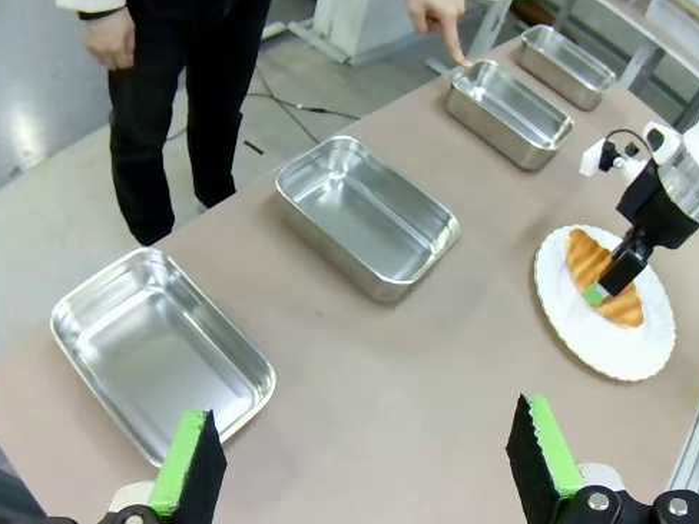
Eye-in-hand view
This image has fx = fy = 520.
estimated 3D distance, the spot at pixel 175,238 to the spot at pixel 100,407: 19.5 cm
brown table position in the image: 411,357
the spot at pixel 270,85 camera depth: 208.2 cm
